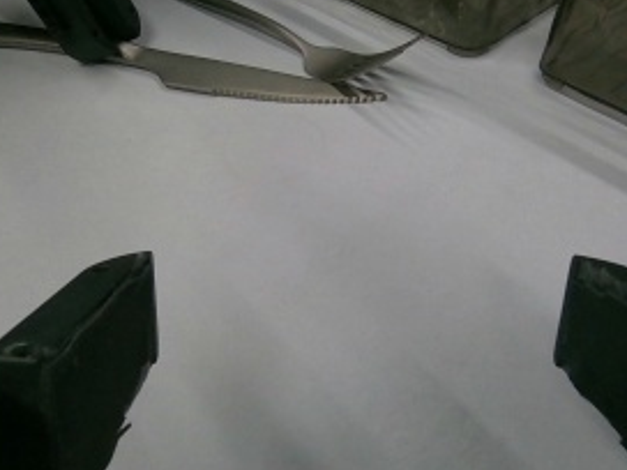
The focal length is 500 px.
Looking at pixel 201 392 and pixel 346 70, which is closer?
pixel 201 392

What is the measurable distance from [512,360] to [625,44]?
0.116 metres

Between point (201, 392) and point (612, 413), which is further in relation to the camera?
point (201, 392)

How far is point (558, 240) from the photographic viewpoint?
153 millimetres

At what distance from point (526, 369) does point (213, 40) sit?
202 millimetres

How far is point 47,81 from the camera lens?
0.233m

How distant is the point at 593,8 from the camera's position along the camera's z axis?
0.170 metres

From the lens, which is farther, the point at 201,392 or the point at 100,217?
the point at 100,217

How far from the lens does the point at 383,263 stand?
0.502 ft

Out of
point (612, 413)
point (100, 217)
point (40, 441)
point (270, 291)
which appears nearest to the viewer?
point (40, 441)

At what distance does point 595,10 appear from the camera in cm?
17.0

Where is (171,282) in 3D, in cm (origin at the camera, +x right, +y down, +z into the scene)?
(-4.4, 1.5, 15.4)

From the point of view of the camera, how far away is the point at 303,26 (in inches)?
9.59

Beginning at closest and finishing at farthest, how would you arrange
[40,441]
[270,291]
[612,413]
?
[40,441]
[612,413]
[270,291]

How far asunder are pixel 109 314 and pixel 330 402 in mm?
72

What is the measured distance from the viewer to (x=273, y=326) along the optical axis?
0.142m

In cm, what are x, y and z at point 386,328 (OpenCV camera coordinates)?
(2.0, 2.6, 13.9)

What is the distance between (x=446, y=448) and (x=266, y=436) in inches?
1.70

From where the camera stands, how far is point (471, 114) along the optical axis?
0.193 m

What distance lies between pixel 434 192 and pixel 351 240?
34mm

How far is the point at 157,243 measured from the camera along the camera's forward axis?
0.165 m

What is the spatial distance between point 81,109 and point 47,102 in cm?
2.0

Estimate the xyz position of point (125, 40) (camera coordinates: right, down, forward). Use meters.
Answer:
(-0.091, -0.094, 0.240)
